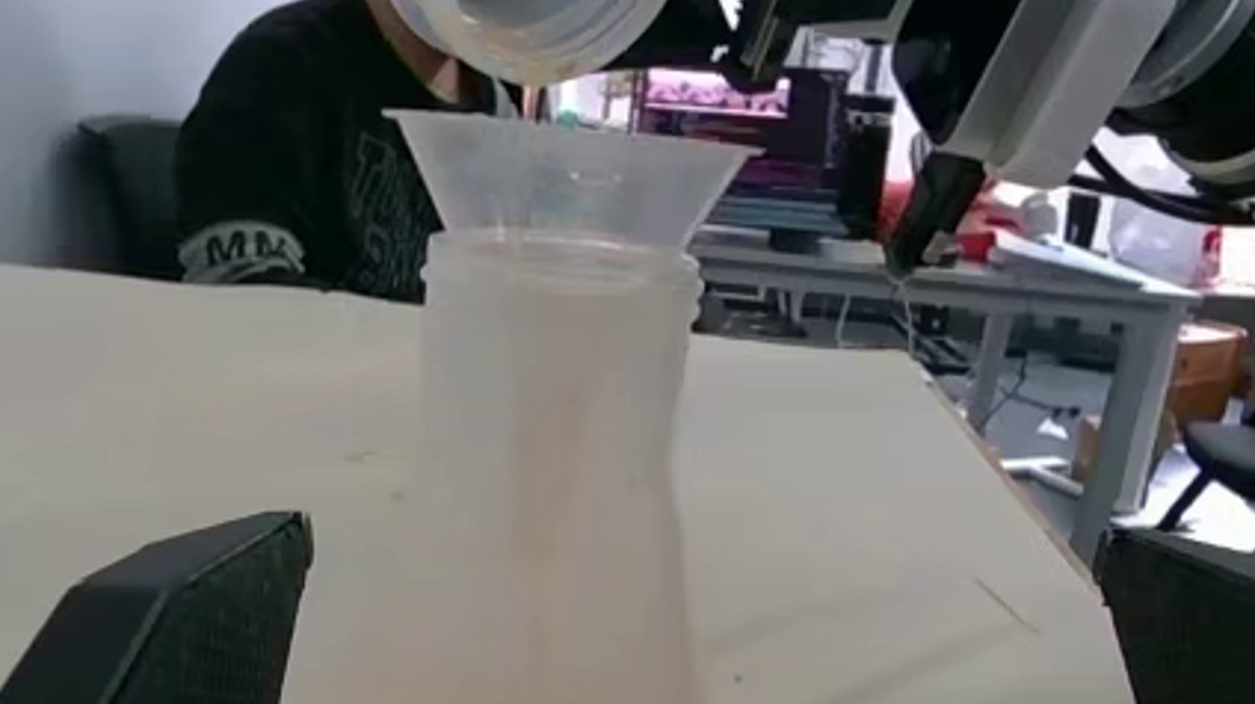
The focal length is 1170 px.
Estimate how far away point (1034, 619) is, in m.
0.386
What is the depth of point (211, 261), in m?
0.954
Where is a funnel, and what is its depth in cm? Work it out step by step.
Pixel: (537, 178)
Edge pixels: (421, 170), (722, 190)
Size in pixels = sqrt((722 - 421)^2 + (190 - 170)^2) = 302 px
True size ≈ 4.2 cm
Depth = focal length * true size / size in pixels = 1170 * 4.2 / 302 = 16.3 cm
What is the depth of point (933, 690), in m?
0.330
